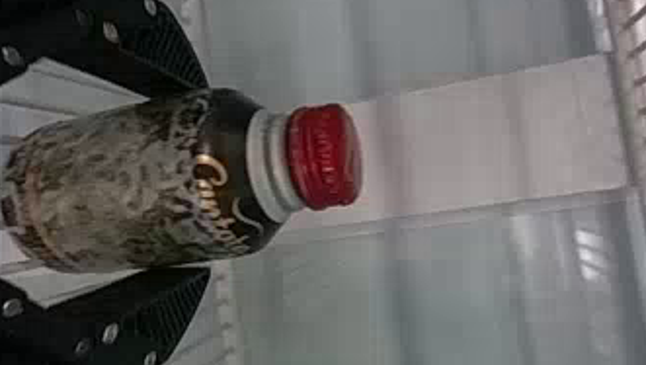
### Say whether the surface at 26,260 sits closer to the lens than the surface at 522,41 does.
Yes.

### Straight-line distance, the surface at 426,59 to the surface at 543,272? No need to be exact.
16 centimetres.

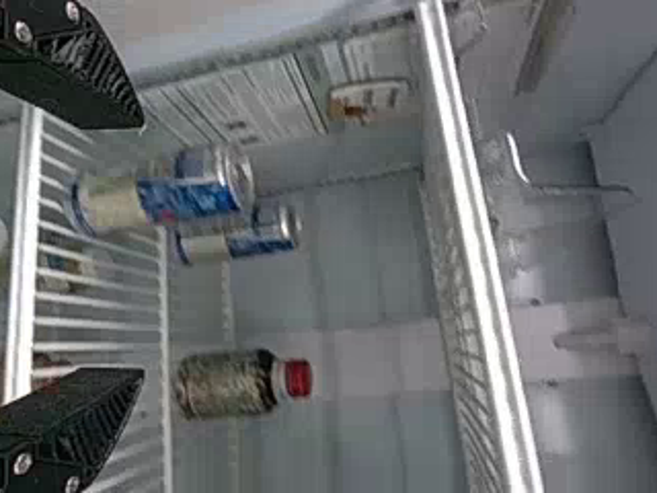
### Say whether the surface at 571,436 sits closer to the lens than the surface at 214,179 does.
No.

### Straight-line distance, the surface at 348,459 to the surface at 148,148? No need to be exact.
43 centimetres.

